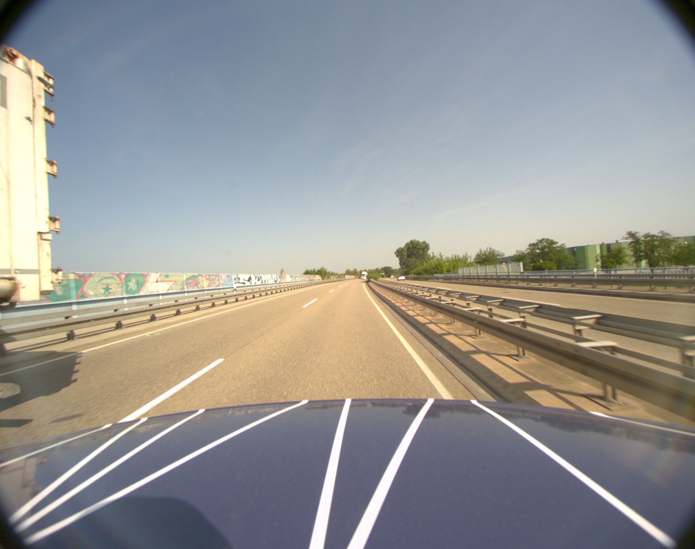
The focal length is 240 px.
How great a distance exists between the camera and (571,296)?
1332cm

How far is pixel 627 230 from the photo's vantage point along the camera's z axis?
7779cm

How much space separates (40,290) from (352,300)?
539 inches

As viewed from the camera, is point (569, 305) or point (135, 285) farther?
point (135, 285)

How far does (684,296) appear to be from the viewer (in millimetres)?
9874

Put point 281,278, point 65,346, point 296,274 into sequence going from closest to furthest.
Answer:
point 65,346
point 281,278
point 296,274

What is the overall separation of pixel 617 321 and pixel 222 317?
1414 centimetres

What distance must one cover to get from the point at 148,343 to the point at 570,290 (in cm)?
2054

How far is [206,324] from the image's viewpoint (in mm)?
9223

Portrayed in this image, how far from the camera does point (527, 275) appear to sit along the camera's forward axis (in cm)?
1939

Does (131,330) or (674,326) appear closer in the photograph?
(674,326)

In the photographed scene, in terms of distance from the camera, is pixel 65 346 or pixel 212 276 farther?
pixel 212 276

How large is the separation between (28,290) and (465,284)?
31124 mm

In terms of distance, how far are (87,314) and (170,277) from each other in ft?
25.4

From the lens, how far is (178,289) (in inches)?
574

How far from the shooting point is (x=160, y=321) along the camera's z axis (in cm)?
1014

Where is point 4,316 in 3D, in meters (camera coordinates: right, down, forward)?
(-3.44, 0.40, 2.43)

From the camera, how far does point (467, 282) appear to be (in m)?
28.9

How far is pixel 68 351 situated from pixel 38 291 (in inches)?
204

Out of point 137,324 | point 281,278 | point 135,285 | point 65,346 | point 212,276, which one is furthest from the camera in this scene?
point 281,278

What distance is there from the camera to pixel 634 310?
900cm

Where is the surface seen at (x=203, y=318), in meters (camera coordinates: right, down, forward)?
(-6.36, 1.80, 10.69)

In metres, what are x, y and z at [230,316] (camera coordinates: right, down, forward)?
(-5.35, 1.77, 11.06)
